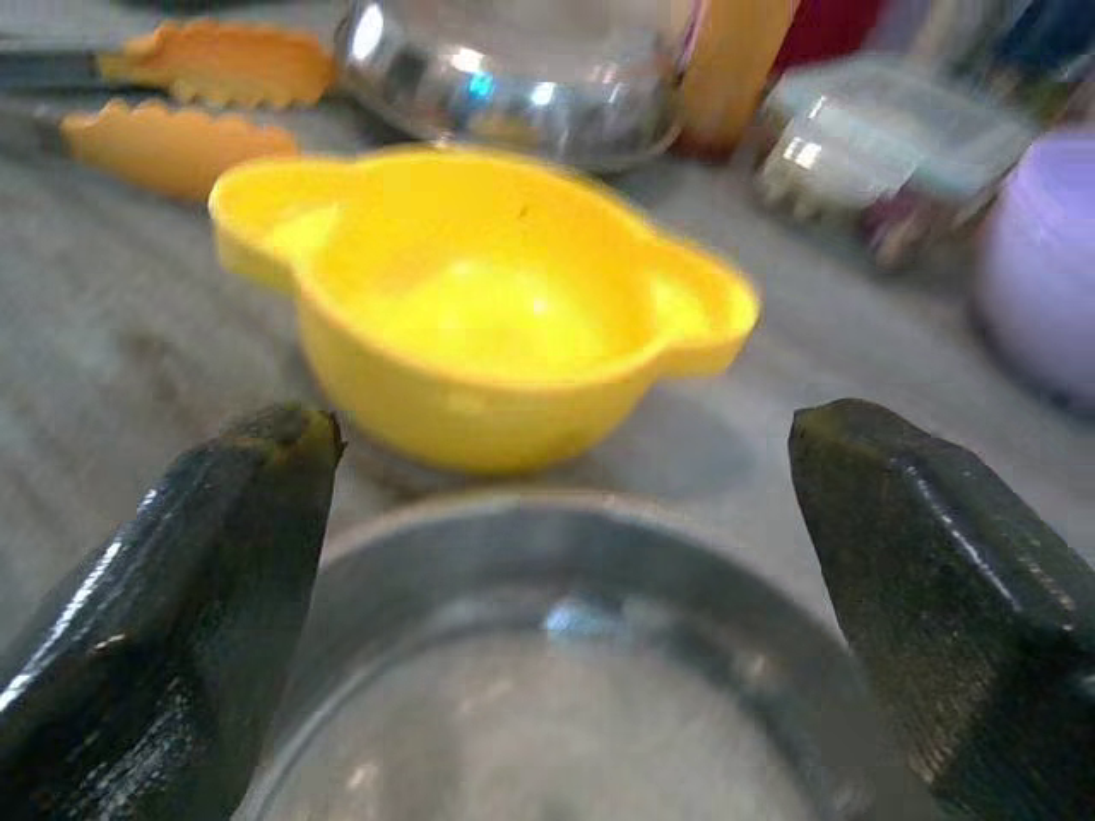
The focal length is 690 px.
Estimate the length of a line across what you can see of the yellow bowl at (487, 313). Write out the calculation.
Physical size ≈ 11.4 cm
Edge pixels: (233, 168), (639, 400)
Apparent size = √((639 − 233)² + (400 − 168)²) = 468 px
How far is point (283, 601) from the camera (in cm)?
7.8
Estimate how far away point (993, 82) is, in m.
0.47
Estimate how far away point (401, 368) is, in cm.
14.3
